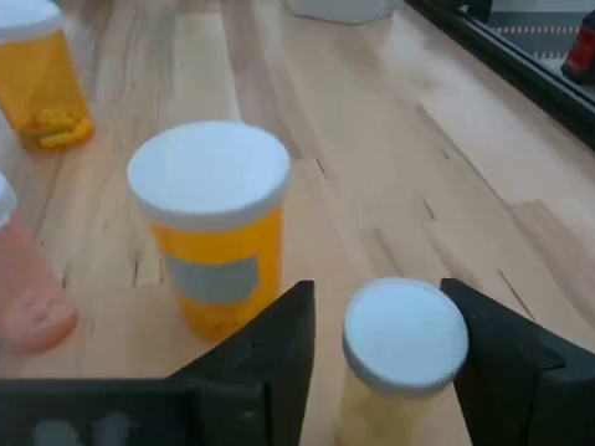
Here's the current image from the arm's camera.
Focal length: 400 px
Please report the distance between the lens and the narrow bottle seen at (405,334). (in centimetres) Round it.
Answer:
approx. 8 cm
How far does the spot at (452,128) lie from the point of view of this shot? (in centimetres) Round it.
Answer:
approx. 27 cm
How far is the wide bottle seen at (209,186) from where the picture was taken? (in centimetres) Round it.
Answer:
approx. 11 cm
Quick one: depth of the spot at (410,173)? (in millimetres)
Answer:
approx. 232 mm
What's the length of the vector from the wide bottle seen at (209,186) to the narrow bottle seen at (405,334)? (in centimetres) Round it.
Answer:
approx. 6 cm
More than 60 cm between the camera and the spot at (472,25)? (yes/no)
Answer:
no
